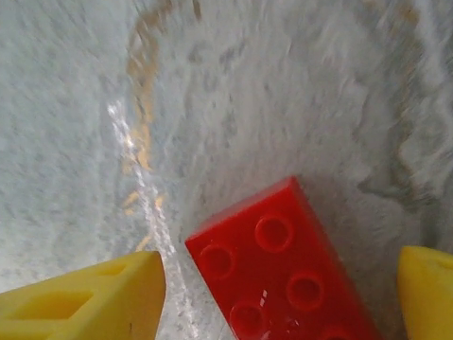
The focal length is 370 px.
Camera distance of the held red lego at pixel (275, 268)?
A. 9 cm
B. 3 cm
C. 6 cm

A.

